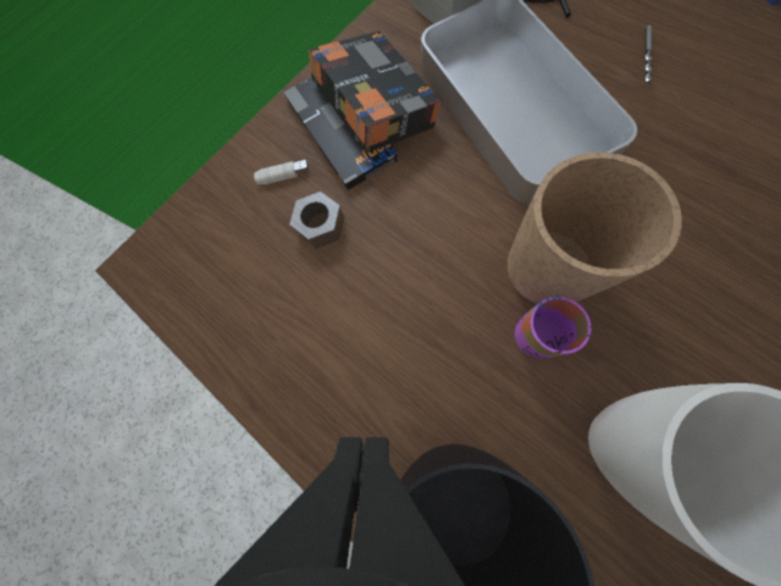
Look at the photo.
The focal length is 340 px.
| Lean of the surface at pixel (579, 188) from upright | 3 degrees |
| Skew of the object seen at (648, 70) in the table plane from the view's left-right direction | 79 degrees |
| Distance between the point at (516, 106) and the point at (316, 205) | 20.7 cm |
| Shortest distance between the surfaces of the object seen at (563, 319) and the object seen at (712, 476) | 3.7 cm |
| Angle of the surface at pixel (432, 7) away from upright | 0 degrees |
